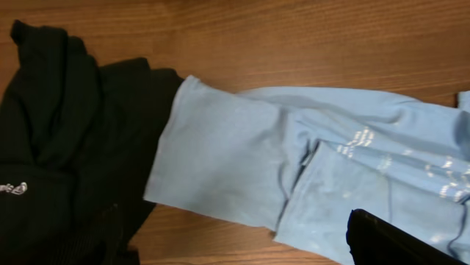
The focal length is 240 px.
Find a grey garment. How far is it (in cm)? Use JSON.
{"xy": [280, 157], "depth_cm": 35.0}
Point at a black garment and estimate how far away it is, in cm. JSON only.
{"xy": [85, 112], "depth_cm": 32.2}
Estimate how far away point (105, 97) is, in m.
0.336
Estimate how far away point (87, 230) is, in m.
0.074
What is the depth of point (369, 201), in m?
0.349
